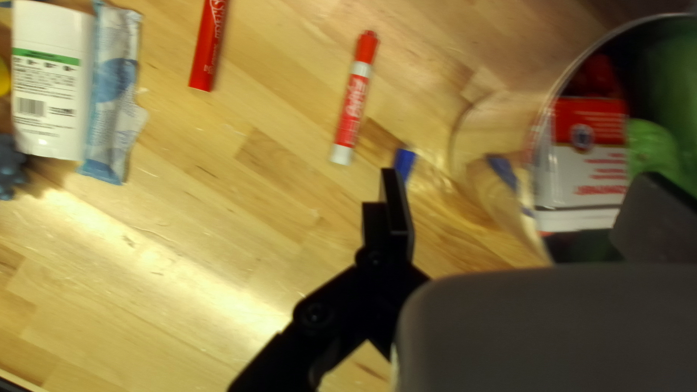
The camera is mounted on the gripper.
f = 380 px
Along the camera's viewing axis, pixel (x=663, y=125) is 26.1 cm out.
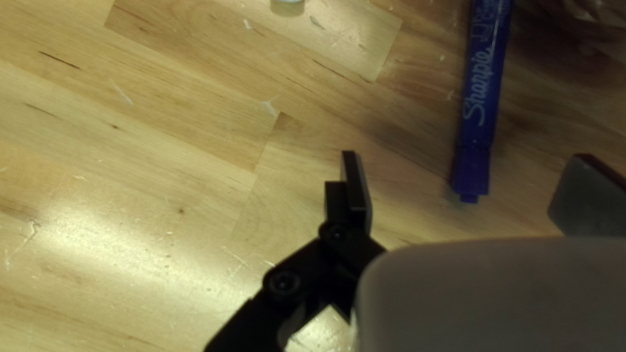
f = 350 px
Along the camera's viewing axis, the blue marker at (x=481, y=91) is 17.2 cm out.
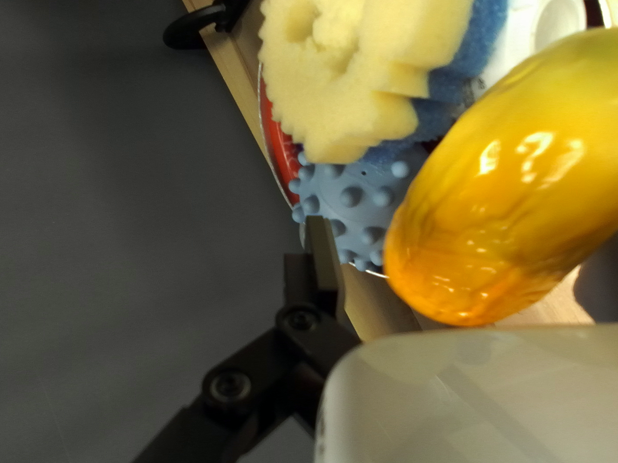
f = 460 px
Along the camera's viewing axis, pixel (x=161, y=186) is 46.3 cm out.
